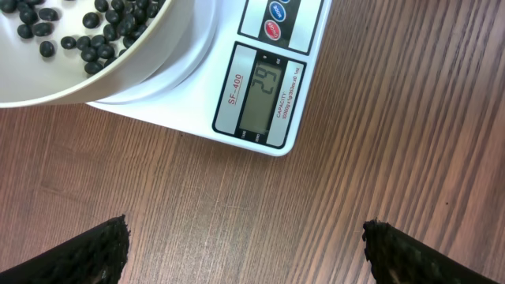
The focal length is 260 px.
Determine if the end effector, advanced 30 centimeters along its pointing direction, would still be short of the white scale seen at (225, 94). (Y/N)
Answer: N
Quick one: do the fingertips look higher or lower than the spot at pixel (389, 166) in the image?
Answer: lower
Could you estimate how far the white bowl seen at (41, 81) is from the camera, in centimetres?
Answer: 16.1 centimeters
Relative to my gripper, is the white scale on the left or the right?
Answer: left
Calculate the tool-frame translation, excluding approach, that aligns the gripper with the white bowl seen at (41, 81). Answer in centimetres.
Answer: left 13.4 centimeters / up 3.6 centimeters
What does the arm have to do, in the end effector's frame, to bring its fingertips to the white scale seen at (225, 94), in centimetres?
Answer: left 2.0 centimeters / up 2.2 centimeters / forward 11.2 centimeters
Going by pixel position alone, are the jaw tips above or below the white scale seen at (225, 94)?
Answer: below
